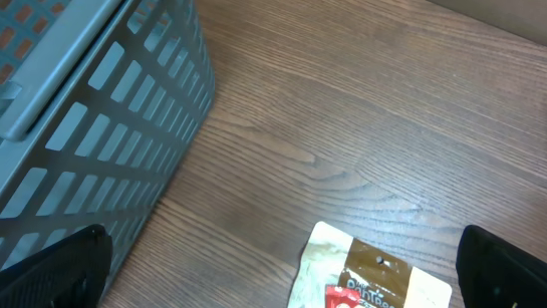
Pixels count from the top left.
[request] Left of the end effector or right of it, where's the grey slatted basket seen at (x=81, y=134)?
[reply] left
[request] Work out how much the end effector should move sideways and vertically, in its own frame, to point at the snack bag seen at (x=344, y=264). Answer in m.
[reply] right by 0.069 / down by 0.212
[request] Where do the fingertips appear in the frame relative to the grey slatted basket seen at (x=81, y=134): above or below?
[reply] below
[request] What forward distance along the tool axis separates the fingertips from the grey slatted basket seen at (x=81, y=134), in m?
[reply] 0.086
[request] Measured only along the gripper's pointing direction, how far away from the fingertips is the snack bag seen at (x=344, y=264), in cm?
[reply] 17.9
